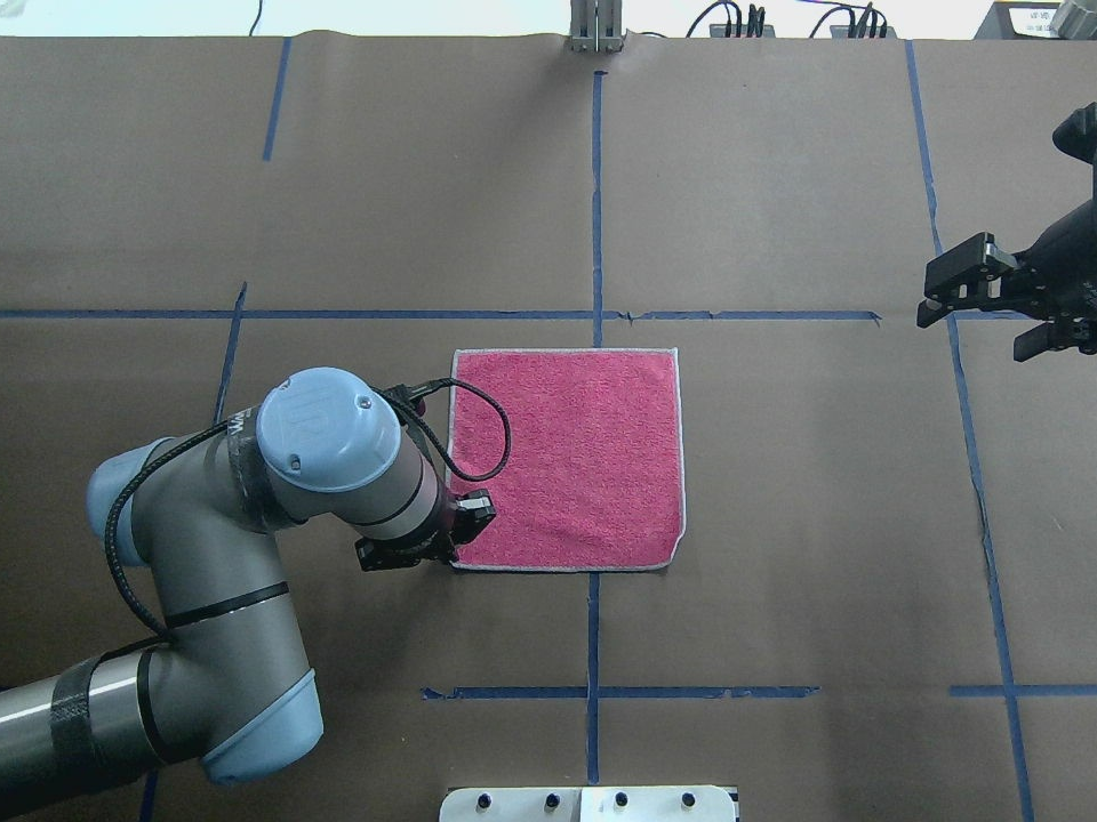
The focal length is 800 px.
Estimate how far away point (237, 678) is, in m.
0.485
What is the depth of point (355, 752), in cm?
73.5
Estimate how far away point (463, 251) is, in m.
0.928
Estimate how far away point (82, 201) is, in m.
0.939
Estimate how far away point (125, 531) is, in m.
0.491
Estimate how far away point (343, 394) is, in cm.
48.7
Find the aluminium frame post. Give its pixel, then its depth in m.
(595, 26), 0.992 m
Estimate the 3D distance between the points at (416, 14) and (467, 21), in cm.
7.7
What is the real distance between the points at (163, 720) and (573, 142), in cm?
75.3
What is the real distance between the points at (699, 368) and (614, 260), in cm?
16.5
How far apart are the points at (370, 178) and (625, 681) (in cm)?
64.6
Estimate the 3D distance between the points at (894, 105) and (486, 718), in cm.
86.2
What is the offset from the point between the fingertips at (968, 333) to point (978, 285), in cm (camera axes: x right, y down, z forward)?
-2.2, -2.9, -6.6
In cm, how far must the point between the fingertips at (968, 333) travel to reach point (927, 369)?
22.7
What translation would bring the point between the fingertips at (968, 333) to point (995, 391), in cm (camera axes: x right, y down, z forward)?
11.9, 4.2, 20.2
